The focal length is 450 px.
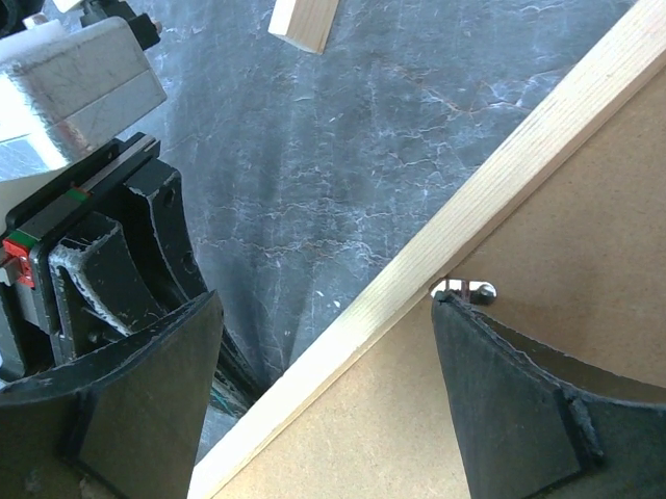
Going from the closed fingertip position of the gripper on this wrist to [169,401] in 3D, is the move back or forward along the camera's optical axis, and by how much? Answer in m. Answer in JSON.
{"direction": "back", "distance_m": 0.050}

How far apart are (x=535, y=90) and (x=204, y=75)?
0.625 ft

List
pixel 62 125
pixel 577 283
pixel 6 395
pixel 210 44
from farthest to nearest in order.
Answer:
1. pixel 210 44
2. pixel 577 283
3. pixel 62 125
4. pixel 6 395

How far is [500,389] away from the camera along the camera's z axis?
9.1cm

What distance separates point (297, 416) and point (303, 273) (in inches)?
2.50

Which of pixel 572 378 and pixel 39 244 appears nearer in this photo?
pixel 572 378

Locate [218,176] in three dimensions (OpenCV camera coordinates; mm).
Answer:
(-65, -41, 252)

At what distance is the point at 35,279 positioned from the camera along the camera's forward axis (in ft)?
0.454

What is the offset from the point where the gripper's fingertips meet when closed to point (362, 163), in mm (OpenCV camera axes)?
(14, -53, 40)

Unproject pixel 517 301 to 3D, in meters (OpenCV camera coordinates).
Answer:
(0.058, 0.016, 0.140)

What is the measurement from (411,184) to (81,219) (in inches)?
4.58

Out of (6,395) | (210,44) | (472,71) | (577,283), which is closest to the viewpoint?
(6,395)

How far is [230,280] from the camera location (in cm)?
24.3

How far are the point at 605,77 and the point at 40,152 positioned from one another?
0.140m

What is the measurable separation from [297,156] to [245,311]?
0.085 metres

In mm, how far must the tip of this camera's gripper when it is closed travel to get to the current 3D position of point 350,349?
35

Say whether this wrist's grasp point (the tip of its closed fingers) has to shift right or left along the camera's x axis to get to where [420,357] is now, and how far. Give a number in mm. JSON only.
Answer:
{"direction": "right", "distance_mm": 34}

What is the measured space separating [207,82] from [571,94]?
20.4 centimetres

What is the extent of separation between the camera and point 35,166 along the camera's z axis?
10.5cm

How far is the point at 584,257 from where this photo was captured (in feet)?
0.422

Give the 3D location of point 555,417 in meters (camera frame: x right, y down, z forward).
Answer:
(0.034, 0.026, 0.069)

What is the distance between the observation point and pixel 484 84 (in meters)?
0.157

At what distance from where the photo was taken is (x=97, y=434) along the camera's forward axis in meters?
0.070

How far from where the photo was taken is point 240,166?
0.240 meters

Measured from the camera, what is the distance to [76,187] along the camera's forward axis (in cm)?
15.3

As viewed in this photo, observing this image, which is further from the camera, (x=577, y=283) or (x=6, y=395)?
(x=577, y=283)

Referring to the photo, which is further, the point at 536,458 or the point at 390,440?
the point at 390,440
